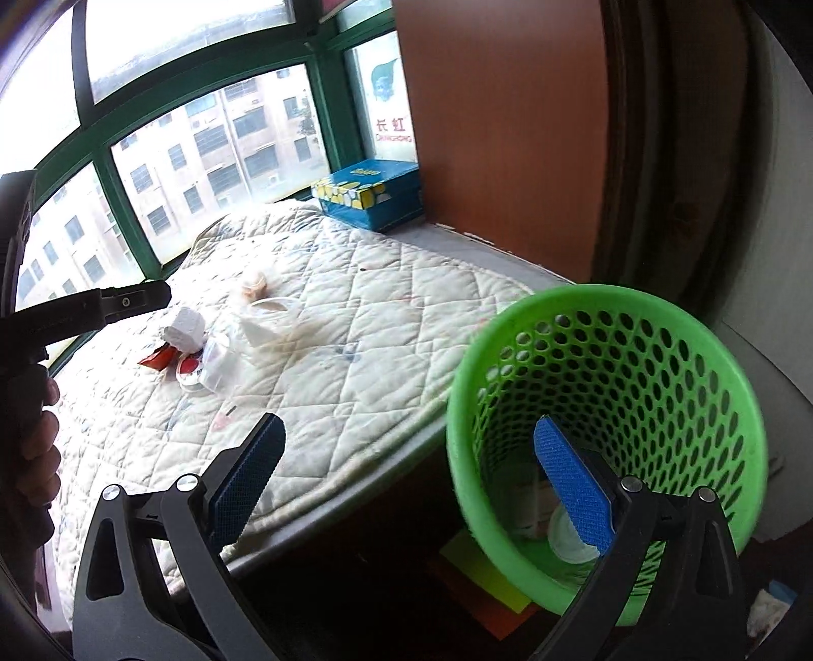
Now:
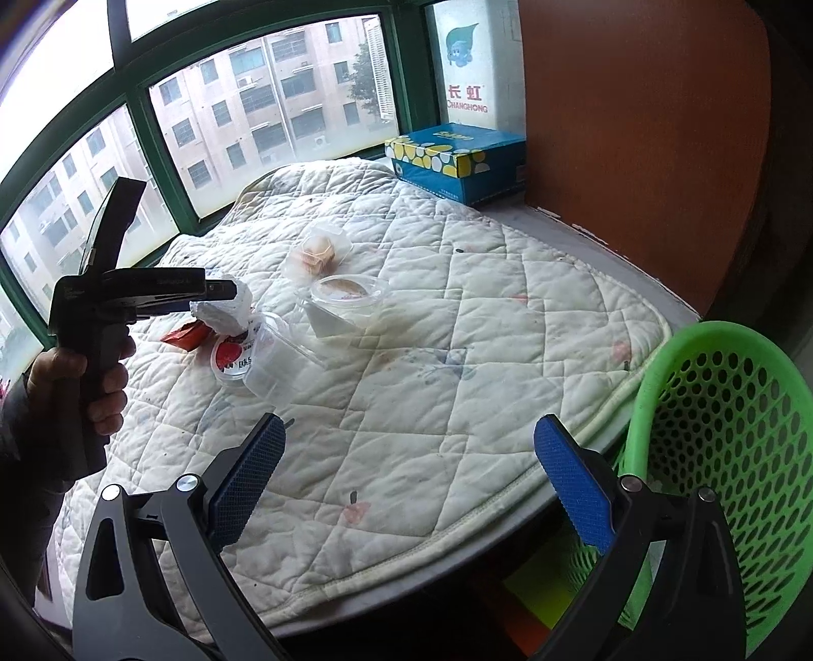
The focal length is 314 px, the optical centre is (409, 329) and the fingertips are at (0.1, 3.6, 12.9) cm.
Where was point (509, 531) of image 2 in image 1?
[387, 471]
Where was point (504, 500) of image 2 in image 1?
[379, 446]
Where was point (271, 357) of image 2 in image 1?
[218, 363]
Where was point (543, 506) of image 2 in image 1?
[415, 451]
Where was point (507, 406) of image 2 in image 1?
[383, 377]
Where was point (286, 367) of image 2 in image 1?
[230, 368]
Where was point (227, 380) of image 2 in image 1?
[188, 385]
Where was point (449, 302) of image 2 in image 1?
[350, 309]
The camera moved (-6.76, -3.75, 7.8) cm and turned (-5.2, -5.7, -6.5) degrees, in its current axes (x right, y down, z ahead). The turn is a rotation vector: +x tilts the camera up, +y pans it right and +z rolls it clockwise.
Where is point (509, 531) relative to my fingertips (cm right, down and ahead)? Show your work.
In image 1: (387, 471)
Lens distortion: too large to triangulate
Depth ≈ 16.0 cm
Right of the camera ≈ 6.3 cm
Down from the camera ≈ 12.7 cm
Offset = (right, down, depth) - fingertips = (6.3, 12.7, 16.0) - (0.1, 3.6, 12.9) = (6.2, 9.1, 3.1) cm
Is that point where the fingertips would close? no
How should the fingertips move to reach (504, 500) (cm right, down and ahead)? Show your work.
In image 1: (379, 446)
Lens distortion: too large to triangulate
Depth ≈ 16.7 cm
Right of the camera ≈ 5.9 cm
Down from the camera ≈ 10.6 cm
Offset = (right, down, depth) - fingertips = (5.9, 10.6, 16.7) - (0.1, 3.6, 12.9) = (5.8, 7.0, 3.8) cm
Is that point where the fingertips would close? no
